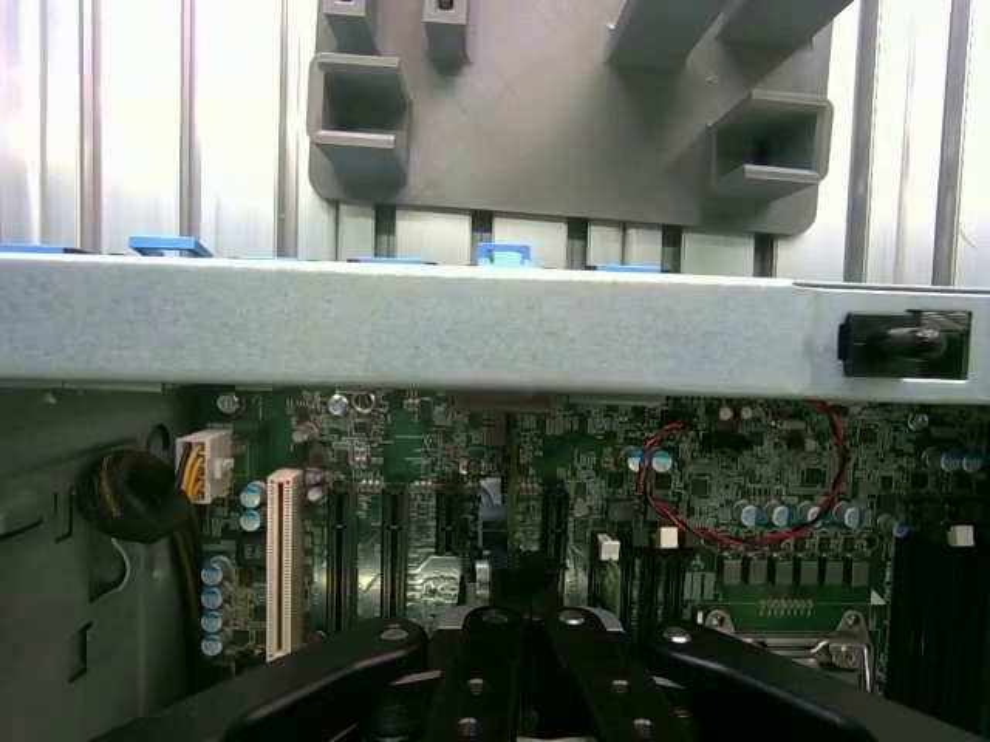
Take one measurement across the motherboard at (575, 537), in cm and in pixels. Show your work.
Physical size ≈ 27.5 cm
Edge pixels: (202, 526), (895, 548)
Size in the image = sqrt((895 - 202)^2 + (548 - 526)^2) = 693 px
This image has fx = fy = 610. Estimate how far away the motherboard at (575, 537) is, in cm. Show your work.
Distance = focal length * physical size / size in the image = 610 * 27.5 / 693 = 24.2 cm
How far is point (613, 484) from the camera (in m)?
0.237
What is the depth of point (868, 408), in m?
0.241
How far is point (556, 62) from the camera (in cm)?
24.5
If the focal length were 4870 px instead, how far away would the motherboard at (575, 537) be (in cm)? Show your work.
Distance = focal length * physical size / size in the image = 4870 * 27.5 / 693 = 193.3 cm
